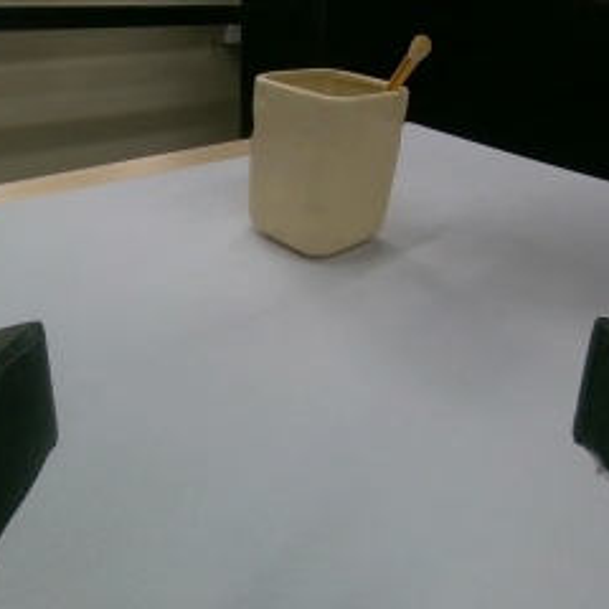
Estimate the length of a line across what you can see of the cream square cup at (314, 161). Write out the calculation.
True span ≈ 9.6 cm
Opposite edges: (253, 158), (395, 166)
Span in the image = √((395 - 253)² + (166 - 158)²) = 142 px
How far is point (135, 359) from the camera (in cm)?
27.8
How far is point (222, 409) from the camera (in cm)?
25.1
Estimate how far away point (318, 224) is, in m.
0.362
